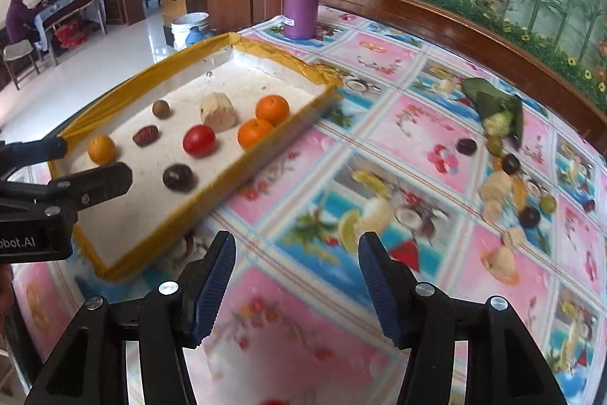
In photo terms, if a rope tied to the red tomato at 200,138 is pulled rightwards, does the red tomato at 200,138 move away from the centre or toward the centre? toward the centre
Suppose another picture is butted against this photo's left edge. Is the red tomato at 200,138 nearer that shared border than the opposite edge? yes
